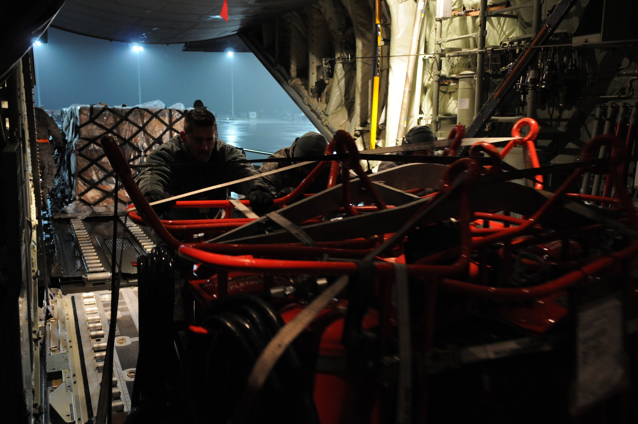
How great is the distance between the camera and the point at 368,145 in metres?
9.36

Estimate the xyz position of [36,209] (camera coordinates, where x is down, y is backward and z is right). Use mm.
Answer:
(-16, -3725, -2123)

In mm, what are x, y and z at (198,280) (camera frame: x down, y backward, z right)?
(304, -2213, -536)

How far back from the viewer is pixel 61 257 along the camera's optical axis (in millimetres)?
5895

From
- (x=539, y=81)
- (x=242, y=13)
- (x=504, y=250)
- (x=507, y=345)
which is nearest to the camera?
(x=507, y=345)

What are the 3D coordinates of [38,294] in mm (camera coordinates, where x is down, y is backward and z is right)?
(650, -3912, -2209)

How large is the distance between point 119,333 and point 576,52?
18.5ft

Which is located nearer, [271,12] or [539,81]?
[539,81]

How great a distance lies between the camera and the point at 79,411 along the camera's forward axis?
9.11 ft

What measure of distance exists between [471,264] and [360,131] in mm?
7618

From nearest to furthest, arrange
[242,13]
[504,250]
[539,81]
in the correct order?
[504,250] < [539,81] < [242,13]

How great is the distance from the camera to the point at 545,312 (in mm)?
1761

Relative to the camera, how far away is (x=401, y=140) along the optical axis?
796cm

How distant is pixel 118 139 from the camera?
8.25 metres

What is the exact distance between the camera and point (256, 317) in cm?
143

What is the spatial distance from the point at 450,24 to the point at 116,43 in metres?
10.2

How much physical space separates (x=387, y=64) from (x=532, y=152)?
242 inches

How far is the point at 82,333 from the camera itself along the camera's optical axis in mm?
3803

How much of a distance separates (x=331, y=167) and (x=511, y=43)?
179 inches

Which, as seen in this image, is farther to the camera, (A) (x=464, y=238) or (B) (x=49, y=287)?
(B) (x=49, y=287)

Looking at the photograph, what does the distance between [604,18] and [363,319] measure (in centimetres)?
457

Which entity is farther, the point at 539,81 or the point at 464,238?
the point at 539,81

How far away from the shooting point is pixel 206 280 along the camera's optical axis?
2.17 metres
